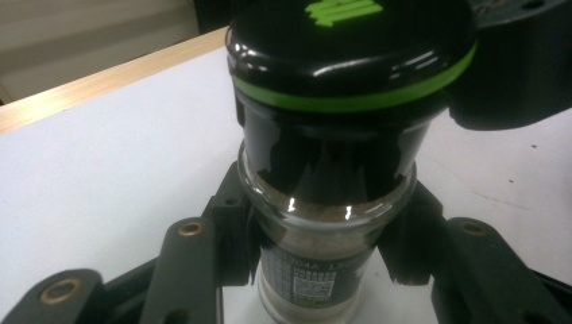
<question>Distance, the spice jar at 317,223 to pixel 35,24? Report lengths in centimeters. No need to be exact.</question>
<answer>Best guess: 142 cm.</answer>
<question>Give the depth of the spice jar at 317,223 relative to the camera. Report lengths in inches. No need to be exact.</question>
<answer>The camera is 2 in from the spice jar at 317,223.</answer>
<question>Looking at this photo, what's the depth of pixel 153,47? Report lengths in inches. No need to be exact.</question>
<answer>About 56 in from the camera.</answer>
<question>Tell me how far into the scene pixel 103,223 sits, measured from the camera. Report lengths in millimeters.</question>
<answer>151 mm, roughly.</answer>
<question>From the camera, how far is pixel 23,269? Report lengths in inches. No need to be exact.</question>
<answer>Its depth is about 5 in.</answer>
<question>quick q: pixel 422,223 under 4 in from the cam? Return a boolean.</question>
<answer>true</answer>
